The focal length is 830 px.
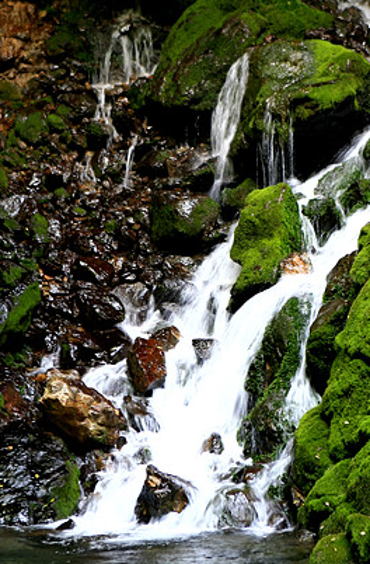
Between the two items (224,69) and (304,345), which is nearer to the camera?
(304,345)

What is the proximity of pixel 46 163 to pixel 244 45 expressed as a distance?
3821 mm

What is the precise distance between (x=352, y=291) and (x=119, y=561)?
3.29m

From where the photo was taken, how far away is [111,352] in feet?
35.4

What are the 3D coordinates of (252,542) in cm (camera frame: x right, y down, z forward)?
(55, 201, 687)

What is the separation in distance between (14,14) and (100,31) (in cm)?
165

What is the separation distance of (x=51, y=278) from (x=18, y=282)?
0.72 metres

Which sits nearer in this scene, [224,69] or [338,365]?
[338,365]

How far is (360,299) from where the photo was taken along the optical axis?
7510 mm

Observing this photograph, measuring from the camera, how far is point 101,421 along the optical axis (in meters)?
9.11

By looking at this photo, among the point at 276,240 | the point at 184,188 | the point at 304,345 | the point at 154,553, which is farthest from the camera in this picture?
the point at 184,188

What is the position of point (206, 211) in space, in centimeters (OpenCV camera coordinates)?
(33, -106, 1246)

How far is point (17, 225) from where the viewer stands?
12.0 m

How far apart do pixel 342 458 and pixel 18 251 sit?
20.5 ft

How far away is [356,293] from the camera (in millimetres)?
8091

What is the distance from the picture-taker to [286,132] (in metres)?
12.1

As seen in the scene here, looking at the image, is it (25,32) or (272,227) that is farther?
(25,32)

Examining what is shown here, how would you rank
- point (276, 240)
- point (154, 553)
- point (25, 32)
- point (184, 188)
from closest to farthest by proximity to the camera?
1. point (154, 553)
2. point (276, 240)
3. point (184, 188)
4. point (25, 32)

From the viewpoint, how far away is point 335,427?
7.02 m

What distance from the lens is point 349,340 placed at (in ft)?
23.7

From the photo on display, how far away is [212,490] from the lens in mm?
7978

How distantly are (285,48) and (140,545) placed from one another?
8.36 m

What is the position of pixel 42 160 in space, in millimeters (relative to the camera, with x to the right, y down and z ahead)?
(-2305, -1983, 13652)
